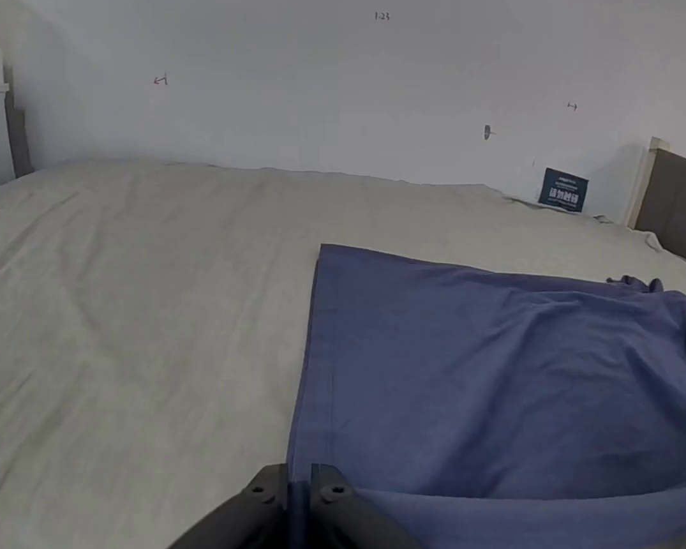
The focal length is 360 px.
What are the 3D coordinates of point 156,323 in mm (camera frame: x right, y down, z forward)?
(-172, 44, 302)

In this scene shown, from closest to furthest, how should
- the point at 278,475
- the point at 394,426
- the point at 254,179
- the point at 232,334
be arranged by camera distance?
the point at 278,475 < the point at 394,426 < the point at 232,334 < the point at 254,179

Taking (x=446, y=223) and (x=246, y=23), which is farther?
(x=246, y=23)

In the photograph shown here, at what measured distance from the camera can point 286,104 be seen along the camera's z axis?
0.965 meters

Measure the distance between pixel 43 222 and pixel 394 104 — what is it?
0.906m

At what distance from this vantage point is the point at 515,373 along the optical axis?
0.277 meters

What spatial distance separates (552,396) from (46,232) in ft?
2.316

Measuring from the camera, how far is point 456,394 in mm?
253

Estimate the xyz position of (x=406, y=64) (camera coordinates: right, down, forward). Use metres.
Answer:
(0.188, -0.589, 0.907)

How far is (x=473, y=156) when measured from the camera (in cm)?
101.9

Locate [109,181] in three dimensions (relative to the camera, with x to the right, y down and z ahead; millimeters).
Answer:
(-559, -242, 744)

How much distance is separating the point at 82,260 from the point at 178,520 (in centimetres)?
37.1

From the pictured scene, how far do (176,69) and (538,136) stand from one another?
43.42 inches

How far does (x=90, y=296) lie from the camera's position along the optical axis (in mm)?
324

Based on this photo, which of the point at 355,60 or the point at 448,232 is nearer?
the point at 448,232

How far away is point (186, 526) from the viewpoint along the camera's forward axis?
155 millimetres

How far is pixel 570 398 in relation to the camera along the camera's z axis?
254 mm

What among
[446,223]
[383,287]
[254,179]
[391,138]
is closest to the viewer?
[383,287]

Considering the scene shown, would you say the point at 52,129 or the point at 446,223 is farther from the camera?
the point at 52,129

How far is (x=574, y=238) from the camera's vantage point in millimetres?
711

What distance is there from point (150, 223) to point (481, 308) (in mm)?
478

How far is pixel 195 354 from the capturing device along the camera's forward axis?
27.7 centimetres

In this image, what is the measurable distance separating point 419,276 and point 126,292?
324mm
